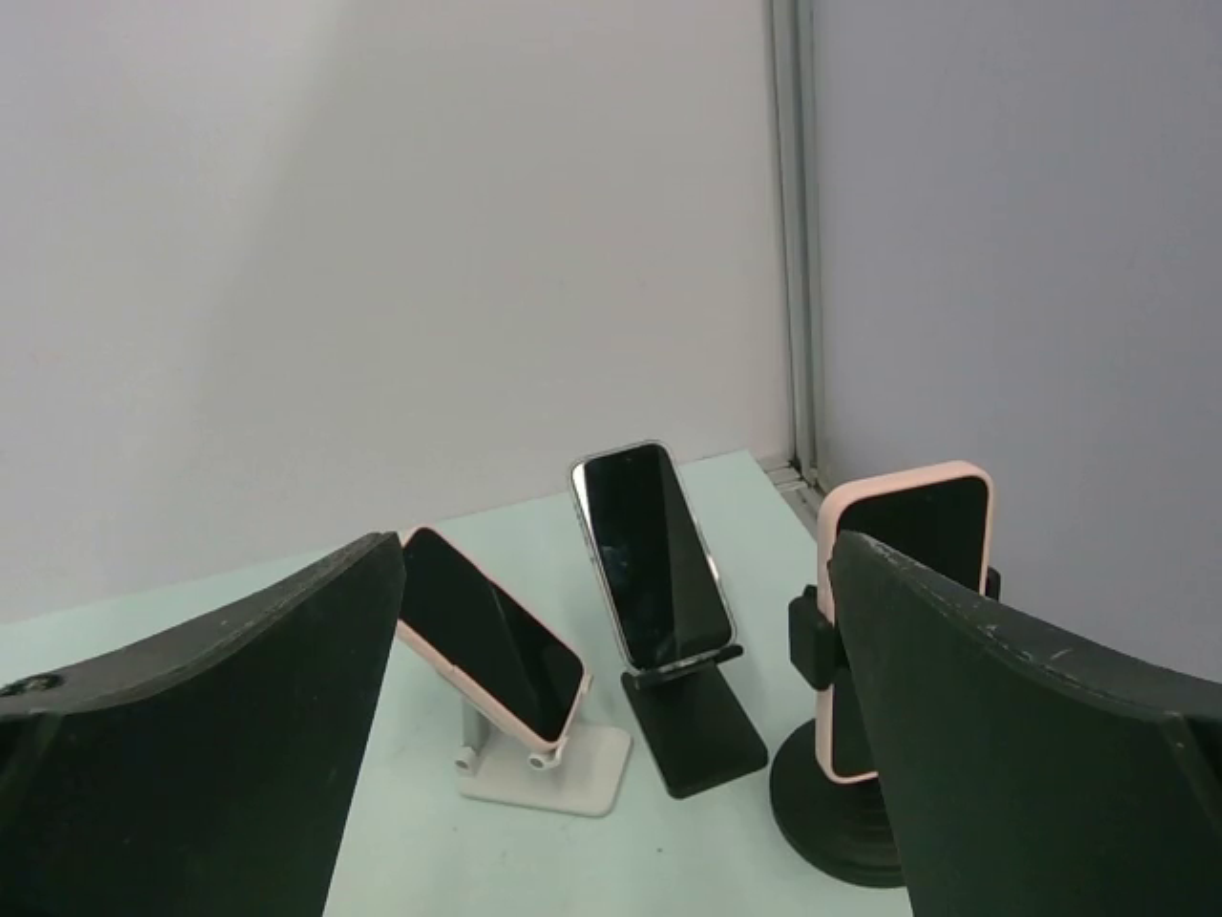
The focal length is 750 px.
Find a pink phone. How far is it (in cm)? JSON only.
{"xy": [489, 648], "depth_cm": 44.3}
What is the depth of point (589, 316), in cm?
72.8
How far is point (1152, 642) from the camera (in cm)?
39.9
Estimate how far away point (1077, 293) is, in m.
0.40
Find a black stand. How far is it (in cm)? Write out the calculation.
Location: (701, 736)
Edges: (645, 738), (745, 712)
Apparent size = √((745 − 645)² + (738 − 712)²) = 103 px
True size ≈ 7.0 cm
Distance from the camera = focal length × true size / apparent size = 750 × 7.0 / 103 = 51.0 cm
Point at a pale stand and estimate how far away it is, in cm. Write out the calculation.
Location: (575, 782)
Edges: (460, 747), (622, 777)
Apparent size = √((622 − 460)² + (777 − 747)²) = 165 px
True size ≈ 10.9 cm
Distance from the camera = focal length × true size / apparent size = 750 × 10.9 / 165 = 49.5 cm
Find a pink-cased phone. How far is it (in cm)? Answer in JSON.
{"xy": [503, 717], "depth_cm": 42.8}
